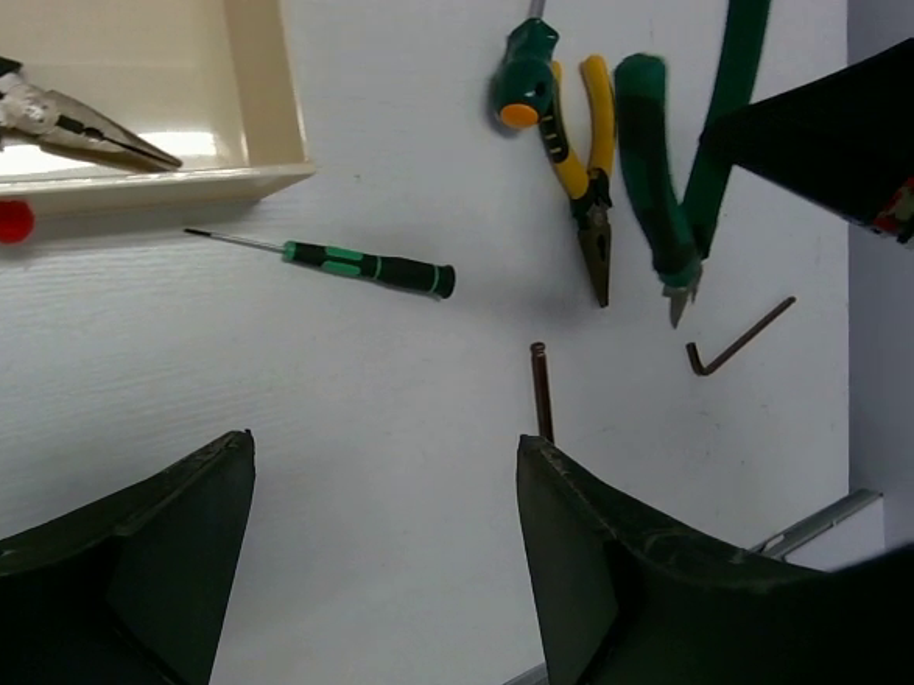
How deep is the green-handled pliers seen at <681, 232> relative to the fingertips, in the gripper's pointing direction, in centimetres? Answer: ~12.3 cm
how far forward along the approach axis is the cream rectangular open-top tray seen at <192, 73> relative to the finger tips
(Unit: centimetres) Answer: ~20.7 cm
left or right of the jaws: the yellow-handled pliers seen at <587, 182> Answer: right
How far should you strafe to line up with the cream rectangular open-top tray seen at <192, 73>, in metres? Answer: left 0.095 m
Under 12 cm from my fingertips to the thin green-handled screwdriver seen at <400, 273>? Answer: no
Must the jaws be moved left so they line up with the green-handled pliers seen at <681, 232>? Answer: no
